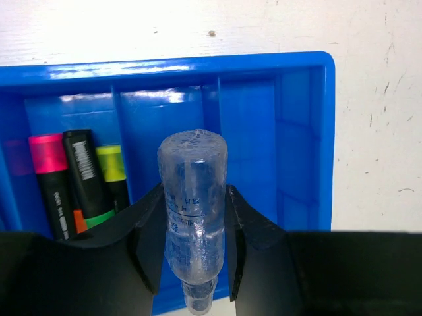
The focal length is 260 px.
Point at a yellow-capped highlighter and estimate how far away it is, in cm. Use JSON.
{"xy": [111, 164], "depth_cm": 23.8}
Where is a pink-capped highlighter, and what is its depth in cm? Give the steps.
Pixel: (47, 154)
Opposite edges: (40, 189), (69, 183)
Size in the image = sqrt((69 - 40)**2 + (189 - 183)**2) = 30 px
Real size ~ 2.5 cm
Depth = focal length * real size / size in the image = 260 * 2.5 / 30 = 21.7 cm
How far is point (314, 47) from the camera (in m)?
0.288
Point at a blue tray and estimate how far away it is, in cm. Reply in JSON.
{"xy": [303, 131], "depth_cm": 24.2}
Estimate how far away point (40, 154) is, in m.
0.223
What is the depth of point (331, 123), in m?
0.218
